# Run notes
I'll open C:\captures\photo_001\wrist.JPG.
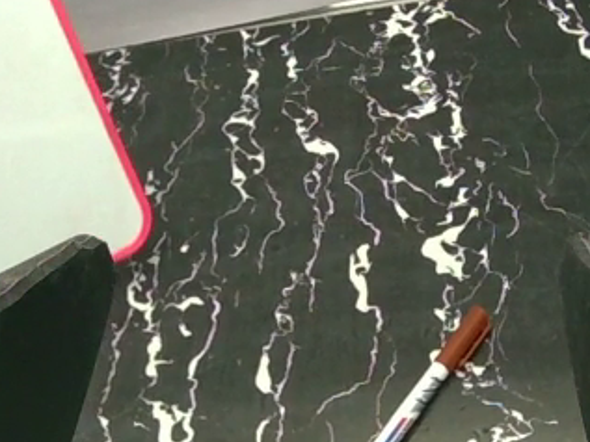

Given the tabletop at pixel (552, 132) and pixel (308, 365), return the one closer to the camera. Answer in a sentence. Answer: In the comparison between the tabletop at pixel (552, 132) and pixel (308, 365), the closer to the camera is pixel (308, 365).
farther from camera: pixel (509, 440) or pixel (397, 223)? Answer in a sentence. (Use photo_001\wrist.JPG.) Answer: Of pixel (509, 440) and pixel (397, 223), the one farther from the camera is pixel (397, 223).
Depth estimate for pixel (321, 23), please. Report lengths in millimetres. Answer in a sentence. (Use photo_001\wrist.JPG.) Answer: The depth of pixel (321, 23) is 700 millimeters.
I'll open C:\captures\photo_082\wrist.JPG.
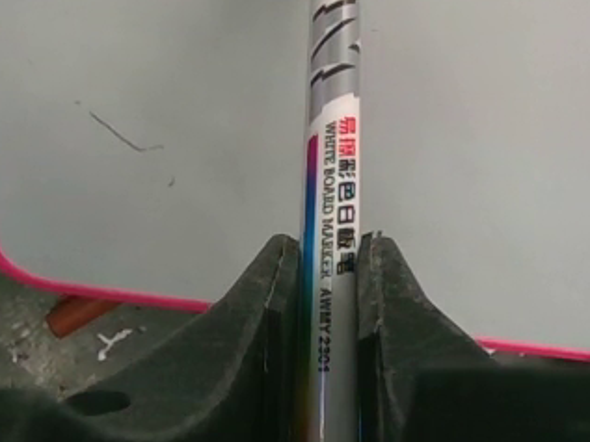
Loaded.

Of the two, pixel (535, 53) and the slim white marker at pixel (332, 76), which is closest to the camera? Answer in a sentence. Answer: Between the slim white marker at pixel (332, 76) and pixel (535, 53), the nearer to the camera turns out to be the slim white marker at pixel (332, 76).
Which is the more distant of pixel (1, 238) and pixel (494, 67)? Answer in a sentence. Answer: Out of pixel (1, 238) and pixel (494, 67), the one further from the camera is pixel (1, 238).
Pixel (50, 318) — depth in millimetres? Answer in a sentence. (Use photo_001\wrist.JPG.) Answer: Relative to the camera, pixel (50, 318) sits at a depth of 128 millimeters.
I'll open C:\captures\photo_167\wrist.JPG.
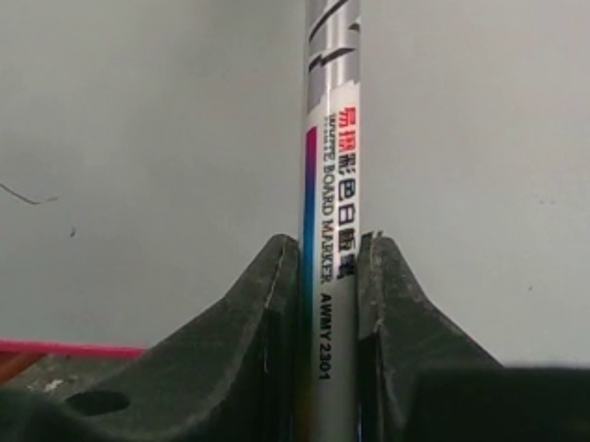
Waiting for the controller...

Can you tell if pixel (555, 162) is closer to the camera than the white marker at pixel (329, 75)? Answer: no
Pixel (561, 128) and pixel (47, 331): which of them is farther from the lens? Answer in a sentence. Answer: Between pixel (561, 128) and pixel (47, 331), the more distant from the lens is pixel (47, 331).
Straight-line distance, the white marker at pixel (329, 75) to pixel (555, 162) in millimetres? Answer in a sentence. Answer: From the white marker at pixel (329, 75) to pixel (555, 162) it is 119 millimeters.
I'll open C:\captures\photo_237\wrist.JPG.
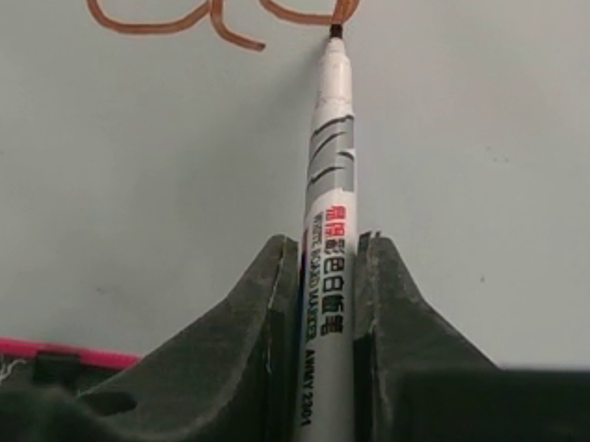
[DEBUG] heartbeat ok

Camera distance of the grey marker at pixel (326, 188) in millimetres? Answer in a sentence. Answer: From the lens, the grey marker at pixel (326, 188) is about 156 millimeters away.
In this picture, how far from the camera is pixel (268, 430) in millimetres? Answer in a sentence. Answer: The distance from the camera to pixel (268, 430) comes out to 96 millimeters.
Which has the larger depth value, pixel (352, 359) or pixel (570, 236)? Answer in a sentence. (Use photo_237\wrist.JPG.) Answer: Of the pair pixel (352, 359) and pixel (570, 236), the one farther out is pixel (570, 236).
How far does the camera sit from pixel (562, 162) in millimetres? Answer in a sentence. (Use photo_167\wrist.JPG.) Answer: The depth of pixel (562, 162) is 232 millimeters.
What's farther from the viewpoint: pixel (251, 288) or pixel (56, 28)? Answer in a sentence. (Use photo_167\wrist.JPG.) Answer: Comparing pixel (251, 288) with pixel (56, 28), the object at greater depth is pixel (56, 28).
